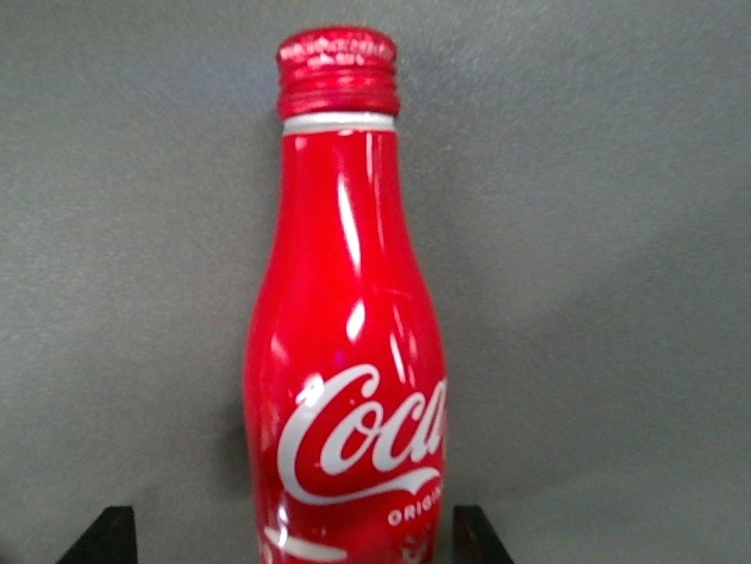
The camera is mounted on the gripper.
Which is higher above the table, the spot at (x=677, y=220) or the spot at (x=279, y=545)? The spot at (x=279, y=545)
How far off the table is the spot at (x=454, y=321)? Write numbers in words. Zero centimetres
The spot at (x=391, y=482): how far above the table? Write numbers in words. Five centimetres
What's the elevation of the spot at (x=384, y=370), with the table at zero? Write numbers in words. Five centimetres
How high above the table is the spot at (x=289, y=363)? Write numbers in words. Five centimetres
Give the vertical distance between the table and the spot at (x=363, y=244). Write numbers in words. Four centimetres
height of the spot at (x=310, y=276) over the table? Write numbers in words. Four centimetres
